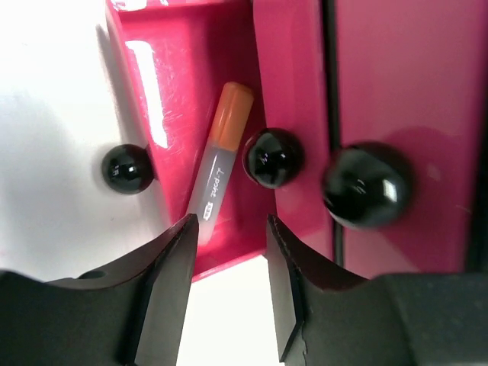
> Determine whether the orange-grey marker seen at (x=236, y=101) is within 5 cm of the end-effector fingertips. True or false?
False
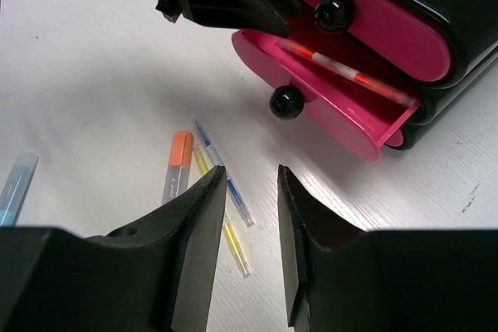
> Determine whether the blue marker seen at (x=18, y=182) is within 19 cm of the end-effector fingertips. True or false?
False
